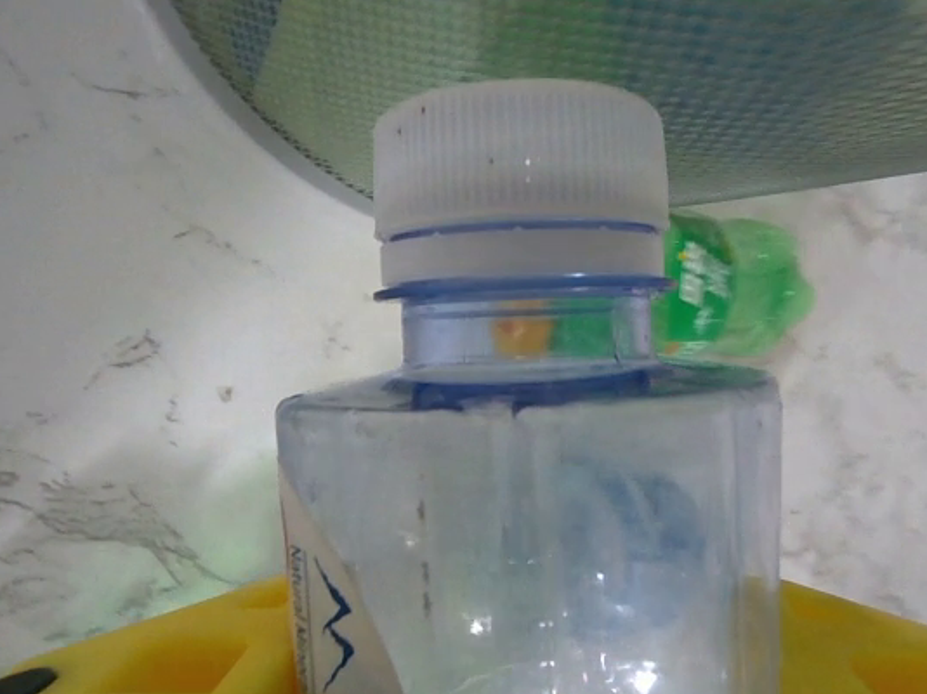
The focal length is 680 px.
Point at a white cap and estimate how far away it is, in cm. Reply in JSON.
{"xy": [483, 158], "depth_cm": 6.1}
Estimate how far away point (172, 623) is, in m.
0.074
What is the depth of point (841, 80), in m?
0.102
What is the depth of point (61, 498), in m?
0.178
